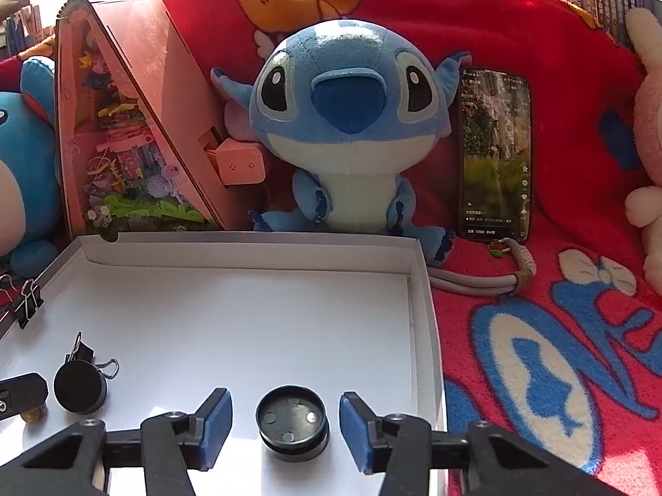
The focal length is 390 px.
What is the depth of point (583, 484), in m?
0.051
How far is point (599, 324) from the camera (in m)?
0.229
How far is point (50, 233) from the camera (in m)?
0.341
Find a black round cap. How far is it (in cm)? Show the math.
Pixel: (292, 423)
Edges: (259, 432), (326, 415)
Size in pixels = sqrt((326 - 259)^2 + (432 - 415)^2) = 69 px
True size ≈ 3.4 cm
Distance from the camera = focal length * true size / size in pixels = 390 * 3.4 / 69 = 19.2 cm
